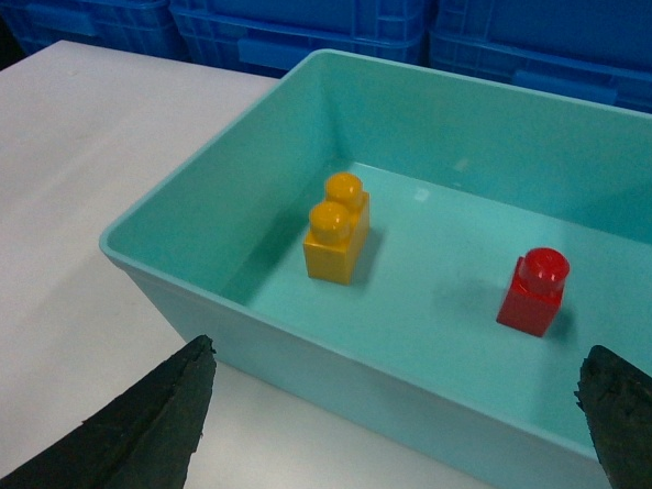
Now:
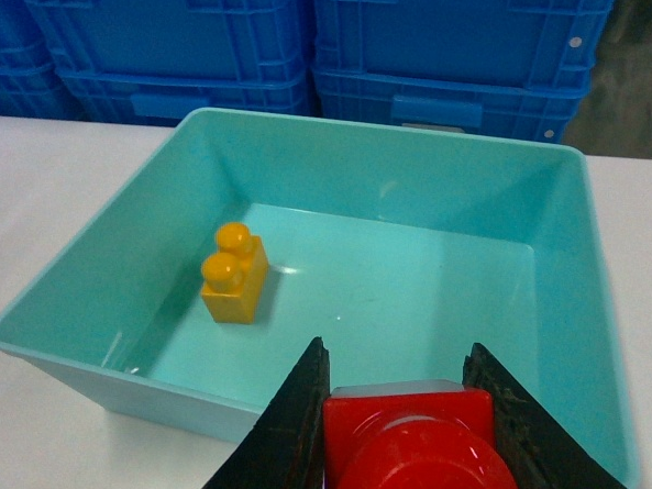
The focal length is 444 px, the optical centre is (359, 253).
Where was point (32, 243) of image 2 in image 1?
[128, 171]
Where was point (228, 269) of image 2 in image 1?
[337, 220]
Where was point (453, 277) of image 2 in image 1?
[574, 272]
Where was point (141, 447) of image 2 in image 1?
[221, 394]
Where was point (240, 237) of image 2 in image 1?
[351, 190]
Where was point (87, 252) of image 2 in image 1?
[198, 176]
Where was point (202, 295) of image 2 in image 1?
[305, 244]
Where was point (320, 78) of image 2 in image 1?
[436, 43]
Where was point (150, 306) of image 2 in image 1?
[242, 249]
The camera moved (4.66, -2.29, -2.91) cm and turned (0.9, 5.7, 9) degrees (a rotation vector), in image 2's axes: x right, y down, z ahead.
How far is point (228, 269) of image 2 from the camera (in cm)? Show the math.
Same point in image 1: (337, 220)
Lens distortion: small
Without the rotation = (337, 220) rotated by (-0.9, -5.7, -9) degrees = (288, 234)
Parallax in x = 288 - 228 = 60 px
Pixels from centre = 288 - 359 = -71 px
Depth = (focal length × move right - pixels from centre × move ahead) / parallax = (444 × 4.66 - (-71) × (-2.91)) / 60 = (2069.04 - 206.61) / 60 = 1862.43 / 60 = 31.0 cm
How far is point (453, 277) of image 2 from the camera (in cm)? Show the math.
Same point in image 1: (574, 272)
Lens distortion: small
Without the rotation = (574, 272) rotated by (-0.9, -5.7, -9) degrees = (523, 249)
Parallax in x = 523 - 453 = 70 px
Pixels from centre = 523 - 359 = 164 px
Depth = (focal length × move right - pixels from centre × move ahead) / parallax = (444 × 4.66 - 164 × (-2.91)) / 70 = (2069.04 - (-477.24)) / 70 = 2546.28 / 70 = 36.4 cm
